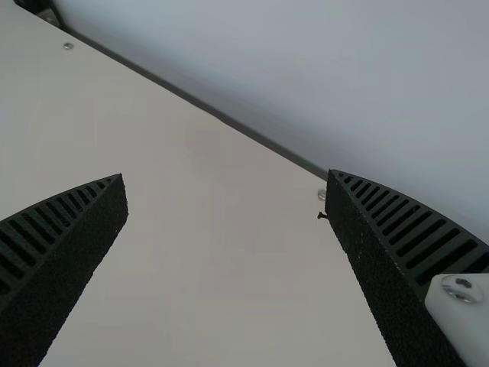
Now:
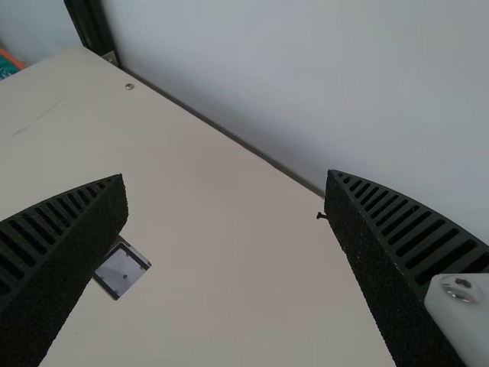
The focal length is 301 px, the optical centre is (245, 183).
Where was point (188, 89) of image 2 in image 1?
[133, 46]
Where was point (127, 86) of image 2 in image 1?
[65, 45]
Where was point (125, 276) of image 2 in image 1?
hidden
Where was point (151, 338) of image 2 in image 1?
[95, 299]
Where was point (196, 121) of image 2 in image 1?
[141, 80]
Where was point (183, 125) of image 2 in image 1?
[127, 85]
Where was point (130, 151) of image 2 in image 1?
[71, 115]
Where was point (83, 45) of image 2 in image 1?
[15, 3]
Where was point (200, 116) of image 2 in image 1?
[151, 76]
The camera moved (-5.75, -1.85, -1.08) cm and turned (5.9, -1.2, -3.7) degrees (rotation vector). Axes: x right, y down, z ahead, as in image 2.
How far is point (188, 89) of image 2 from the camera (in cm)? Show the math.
Match in image 1: (133, 46)
Lens distortion: small
With the camera's turn undone = (133, 46) rotated by (-5.9, 1.2, 3.7) degrees = (152, 76)
Disparity in x = 152 − 188 = -36 px
Pixels from centre = 152 − 245 = -93 px
Depth = (focal length × move right − pixels from centre × move ahead) ÷ disparity = (301 × (-5.75) − (-93) × (-1.08)) ÷ (-36) = (-1730.75 − 100.44) ÷ (-36) = -1831.19 ÷ (-36) = 50.9 cm
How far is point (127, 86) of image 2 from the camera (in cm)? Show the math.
Match in image 1: (65, 45)
Lens distortion: small
With the camera's turn undone = (65, 45) rotated by (-5.9, 1.2, 3.7) degrees = (88, 72)
Disparity in x = 88 − 127 = -39 px
Pixels from centre = 88 − 245 = -157 px
Depth = (focal length × move right − pixels from centre × move ahead) ÷ disparity = (301 × (-5.75) − (-157) × (-1.08)) ÷ (-39) = (-1730.75 − 169.56) ÷ (-39) = -1900.31 ÷ (-39) = 48.7 cm
